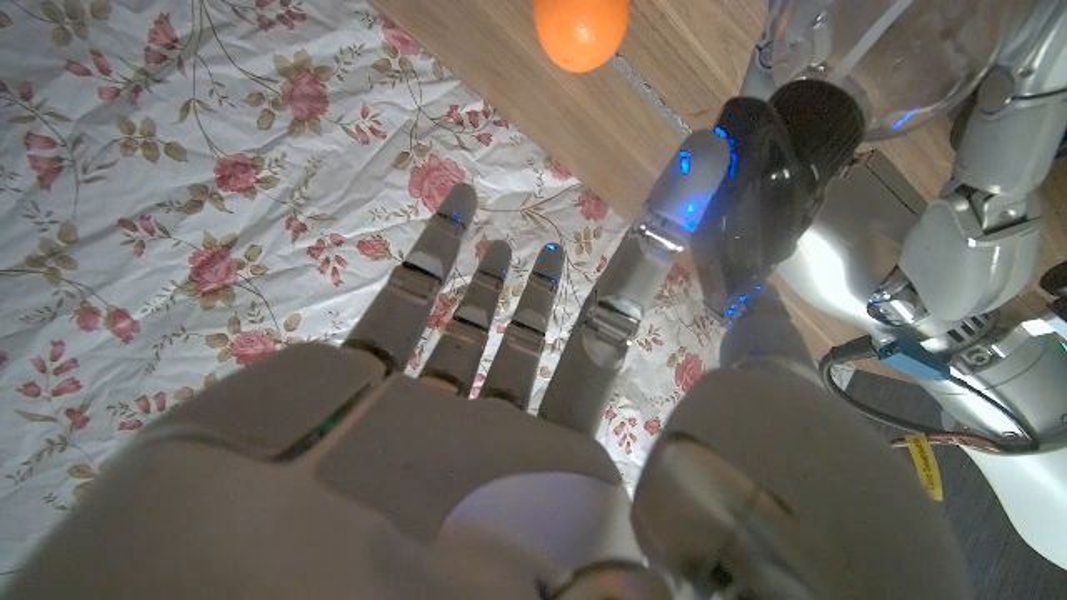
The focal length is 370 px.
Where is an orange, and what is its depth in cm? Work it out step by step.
Pixel: (579, 24)
Edges: (539, 36), (622, 36)
Size in pixels = 622 - 539 = 83 px
Actual size: about 6.3 cm
Distance from the camera = focal length * actual size / size in pixels = 370 * 6.3 / 83 = 28.1 cm
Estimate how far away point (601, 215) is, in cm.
66.5
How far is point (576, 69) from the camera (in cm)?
30.1
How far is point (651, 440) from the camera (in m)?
0.712
